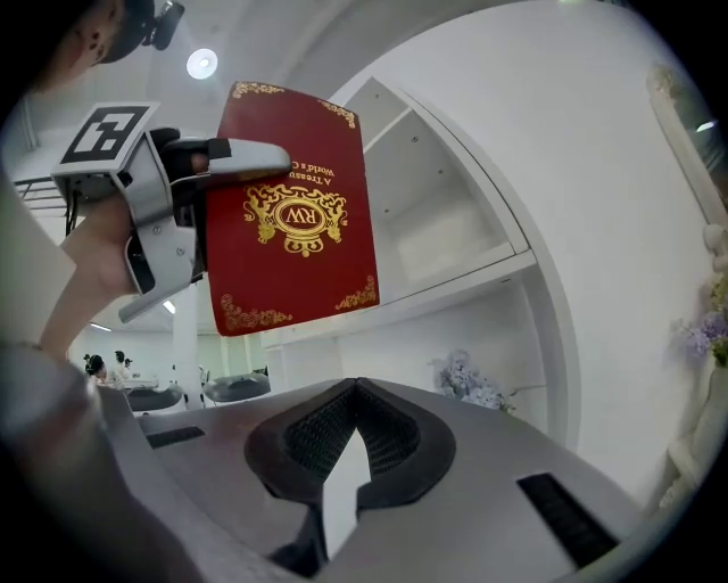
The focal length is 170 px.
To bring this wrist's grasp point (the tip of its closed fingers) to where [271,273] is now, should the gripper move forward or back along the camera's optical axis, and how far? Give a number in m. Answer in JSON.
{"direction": "forward", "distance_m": 0.030}

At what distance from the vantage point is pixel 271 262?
13.6 centimetres

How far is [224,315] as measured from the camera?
111 mm

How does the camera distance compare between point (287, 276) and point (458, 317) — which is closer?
point (287, 276)

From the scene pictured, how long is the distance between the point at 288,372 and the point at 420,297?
1.861 feet

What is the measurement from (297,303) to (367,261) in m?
0.098

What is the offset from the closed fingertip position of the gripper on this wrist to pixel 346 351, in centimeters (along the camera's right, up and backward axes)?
(-5.9, -19.9, -58.9)

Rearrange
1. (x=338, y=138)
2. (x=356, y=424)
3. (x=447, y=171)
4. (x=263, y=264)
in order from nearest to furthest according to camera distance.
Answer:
(x=356, y=424) < (x=263, y=264) < (x=338, y=138) < (x=447, y=171)

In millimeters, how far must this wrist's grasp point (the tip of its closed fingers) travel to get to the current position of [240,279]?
109

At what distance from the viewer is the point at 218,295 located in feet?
0.356

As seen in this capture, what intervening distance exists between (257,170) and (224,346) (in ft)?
19.914

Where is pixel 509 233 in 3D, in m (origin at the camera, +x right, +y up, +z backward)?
(0.146, 0.057, -0.137)

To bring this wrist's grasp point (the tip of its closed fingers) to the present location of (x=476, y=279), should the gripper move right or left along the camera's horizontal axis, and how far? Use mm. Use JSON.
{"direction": "right", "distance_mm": 127}

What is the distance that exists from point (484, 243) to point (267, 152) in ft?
1.401

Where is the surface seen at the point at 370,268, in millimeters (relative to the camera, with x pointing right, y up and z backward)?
(10, 28, -207)

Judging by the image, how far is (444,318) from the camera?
40.7 centimetres

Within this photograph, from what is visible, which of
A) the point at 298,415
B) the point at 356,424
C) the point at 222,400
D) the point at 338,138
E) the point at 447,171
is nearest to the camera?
the point at 298,415

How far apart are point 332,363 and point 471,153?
0.760 meters

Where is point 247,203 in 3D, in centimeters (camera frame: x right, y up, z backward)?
(-9.6, 7.4, -12.0)

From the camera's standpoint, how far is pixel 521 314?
0.277 meters

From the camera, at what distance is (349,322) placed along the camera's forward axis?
0.993 feet

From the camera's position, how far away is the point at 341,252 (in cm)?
18.4

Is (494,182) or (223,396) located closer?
(494,182)

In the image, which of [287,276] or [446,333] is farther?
[446,333]

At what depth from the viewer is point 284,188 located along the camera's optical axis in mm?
141

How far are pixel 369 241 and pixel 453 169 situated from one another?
35.7 centimetres

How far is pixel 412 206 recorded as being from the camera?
0.478 m
